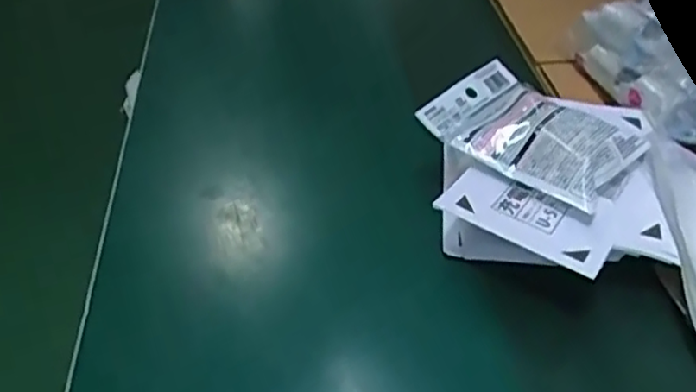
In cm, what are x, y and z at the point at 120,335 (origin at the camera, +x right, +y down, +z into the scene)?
(-16.7, 10.2, 48.8)

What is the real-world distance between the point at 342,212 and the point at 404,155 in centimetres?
12.5

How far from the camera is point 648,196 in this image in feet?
1.395

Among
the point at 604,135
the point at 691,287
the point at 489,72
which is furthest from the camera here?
the point at 489,72

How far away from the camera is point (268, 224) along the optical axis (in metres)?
0.961

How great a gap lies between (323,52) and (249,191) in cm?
22.5

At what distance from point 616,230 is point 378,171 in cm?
56.0

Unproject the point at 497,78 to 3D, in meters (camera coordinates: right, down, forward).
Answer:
(0.111, -0.087, 0.493)

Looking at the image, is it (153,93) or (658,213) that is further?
(153,93)

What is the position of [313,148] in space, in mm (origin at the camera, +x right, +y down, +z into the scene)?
(-48, -66, 917)

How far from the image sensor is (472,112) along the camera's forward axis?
0.470 meters

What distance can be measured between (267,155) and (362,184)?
145 millimetres

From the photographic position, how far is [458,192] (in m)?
0.429

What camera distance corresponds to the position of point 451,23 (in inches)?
32.35

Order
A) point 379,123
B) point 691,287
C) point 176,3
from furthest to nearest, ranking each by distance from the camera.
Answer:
point 379,123, point 176,3, point 691,287

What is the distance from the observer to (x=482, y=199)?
423 mm

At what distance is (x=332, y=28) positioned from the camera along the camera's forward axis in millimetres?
798

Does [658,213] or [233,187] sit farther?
[233,187]

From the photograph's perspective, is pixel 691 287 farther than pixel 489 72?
No

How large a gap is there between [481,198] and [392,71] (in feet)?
1.473

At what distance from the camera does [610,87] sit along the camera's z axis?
543 millimetres

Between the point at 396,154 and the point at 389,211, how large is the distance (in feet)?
0.313

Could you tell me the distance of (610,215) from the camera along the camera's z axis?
0.418 meters
